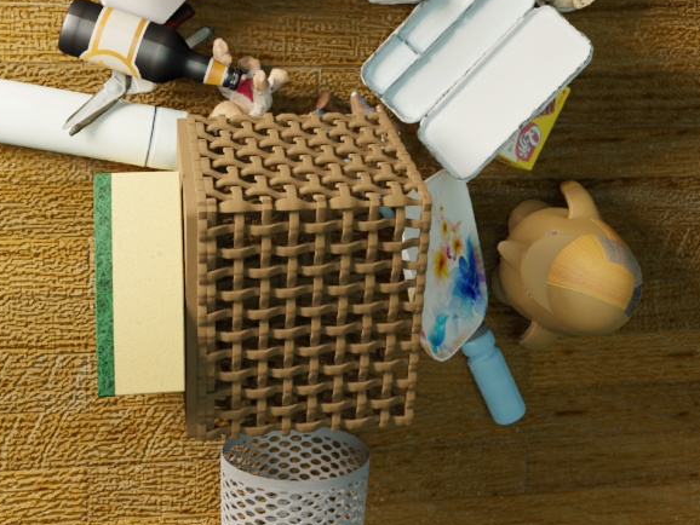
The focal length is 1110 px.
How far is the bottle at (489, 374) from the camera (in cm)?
127.3
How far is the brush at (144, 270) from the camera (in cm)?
108.3
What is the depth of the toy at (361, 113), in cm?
122.9
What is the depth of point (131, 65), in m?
1.147
